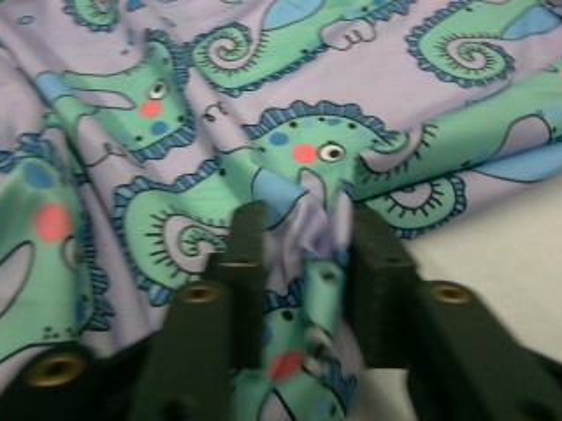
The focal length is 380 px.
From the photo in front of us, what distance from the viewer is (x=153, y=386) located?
4.9 centimetres

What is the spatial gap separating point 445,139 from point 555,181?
39 mm

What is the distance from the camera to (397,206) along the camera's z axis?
0.10 metres

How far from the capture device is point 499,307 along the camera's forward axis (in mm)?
108

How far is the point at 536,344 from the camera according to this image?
0.325ft

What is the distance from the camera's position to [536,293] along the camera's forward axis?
0.11 m

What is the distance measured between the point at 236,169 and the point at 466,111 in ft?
0.20

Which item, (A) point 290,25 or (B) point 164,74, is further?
(A) point 290,25

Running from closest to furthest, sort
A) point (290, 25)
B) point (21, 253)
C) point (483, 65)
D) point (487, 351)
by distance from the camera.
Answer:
point (487, 351)
point (21, 253)
point (483, 65)
point (290, 25)

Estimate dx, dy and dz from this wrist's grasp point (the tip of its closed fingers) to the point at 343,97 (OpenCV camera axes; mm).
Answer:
(16, -44, 15)

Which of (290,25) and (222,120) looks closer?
(222,120)

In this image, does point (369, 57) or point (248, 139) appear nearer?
point (248, 139)

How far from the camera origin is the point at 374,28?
156mm

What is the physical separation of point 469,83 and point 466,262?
0.234 feet

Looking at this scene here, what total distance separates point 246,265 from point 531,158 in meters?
0.08

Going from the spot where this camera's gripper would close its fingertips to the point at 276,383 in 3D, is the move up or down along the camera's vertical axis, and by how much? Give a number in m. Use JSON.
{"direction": "down", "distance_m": 0.028}

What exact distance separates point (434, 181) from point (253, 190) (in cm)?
4.6

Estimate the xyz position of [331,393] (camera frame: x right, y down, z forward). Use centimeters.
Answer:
(1.0, 3.7, 7.7)

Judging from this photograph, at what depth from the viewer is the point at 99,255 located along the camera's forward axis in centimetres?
9.4

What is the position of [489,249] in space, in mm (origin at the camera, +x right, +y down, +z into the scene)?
(62, 12, 115)

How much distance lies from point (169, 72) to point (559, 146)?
0.13m

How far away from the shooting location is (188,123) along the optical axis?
122 millimetres

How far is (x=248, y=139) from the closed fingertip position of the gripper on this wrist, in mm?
31

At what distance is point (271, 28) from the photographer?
0.16 metres

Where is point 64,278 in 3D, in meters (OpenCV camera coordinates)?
(-0.051, 0.016, 0.088)

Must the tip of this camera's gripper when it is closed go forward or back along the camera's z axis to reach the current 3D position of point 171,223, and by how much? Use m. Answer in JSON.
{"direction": "back", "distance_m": 0.019}

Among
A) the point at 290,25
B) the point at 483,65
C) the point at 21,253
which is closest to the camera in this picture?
the point at 21,253
